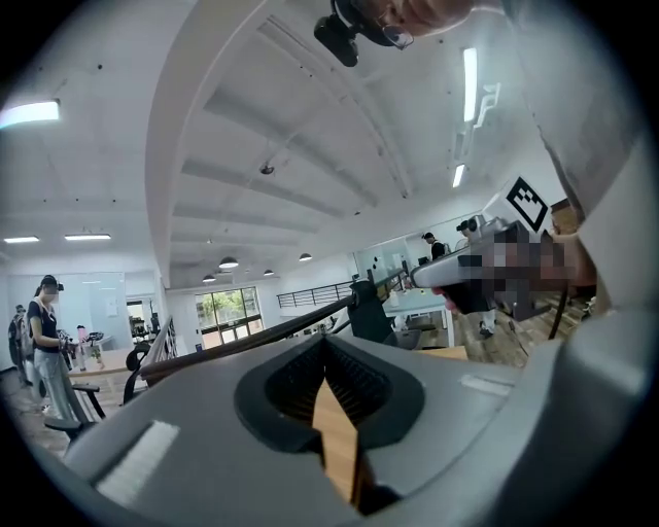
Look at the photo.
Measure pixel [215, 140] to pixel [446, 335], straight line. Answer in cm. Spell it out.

Four hundred ninety-one centimetres

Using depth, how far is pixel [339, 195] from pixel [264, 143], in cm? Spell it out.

Two hundred ninety centimetres

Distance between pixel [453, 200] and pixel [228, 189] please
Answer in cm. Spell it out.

Six hundred sixty-two centimetres

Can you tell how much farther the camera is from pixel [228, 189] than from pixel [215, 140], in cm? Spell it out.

One hundred twenty-nine centimetres

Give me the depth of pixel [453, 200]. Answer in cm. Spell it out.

Four hundred nine centimetres

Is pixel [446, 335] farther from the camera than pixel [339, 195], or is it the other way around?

Pixel [339, 195]

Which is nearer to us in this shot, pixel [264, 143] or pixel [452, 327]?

Pixel [452, 327]

